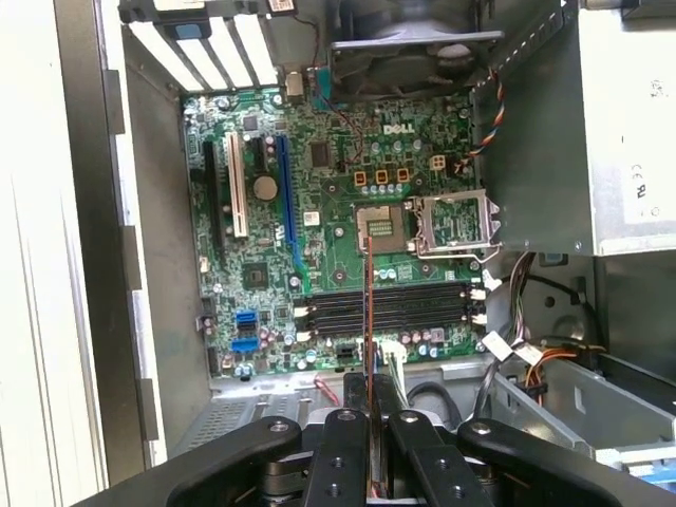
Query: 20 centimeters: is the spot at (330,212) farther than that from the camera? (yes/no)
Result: Yes.
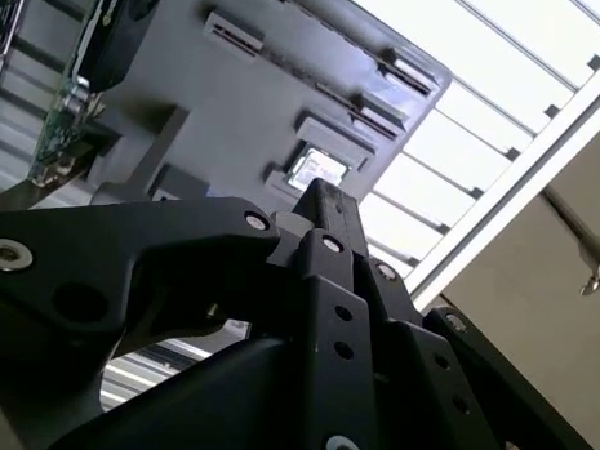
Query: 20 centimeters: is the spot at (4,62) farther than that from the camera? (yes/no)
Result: Yes.
